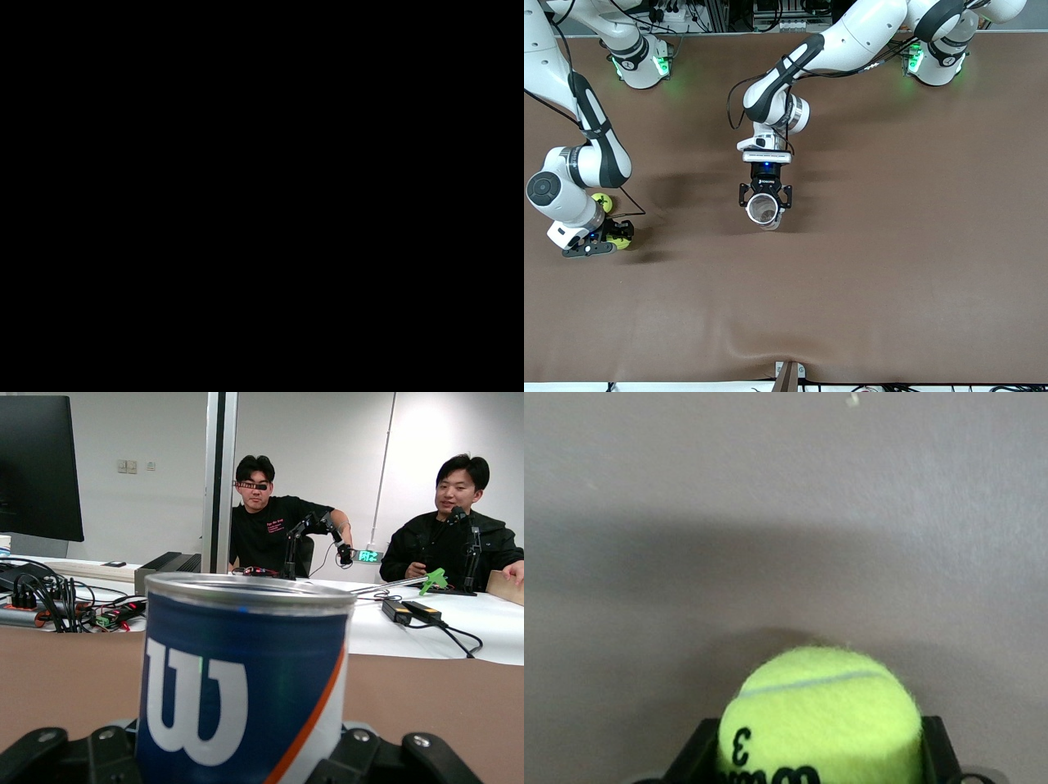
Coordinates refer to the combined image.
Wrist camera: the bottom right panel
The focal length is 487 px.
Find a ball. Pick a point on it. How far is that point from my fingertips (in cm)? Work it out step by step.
Where the fingertips would meet: pixel (821, 741), depth ≈ 16.4 cm
Ball: pixel (820, 745), depth ≈ 12.3 cm
Ahead = object depth − fingertip depth = 12.3 − 16.4 = -4.1 cm
Right of the fingertips ≈ 0.2 cm
Down from the fingertips ≈ -1.4 cm
Straight-line distance = √(ahead² + right² + down²) = √((-4.1)² + 0.2² + (-1.4)²) = 4.3 cm
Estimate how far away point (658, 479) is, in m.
0.19
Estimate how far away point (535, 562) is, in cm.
18.7
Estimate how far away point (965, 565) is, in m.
0.20
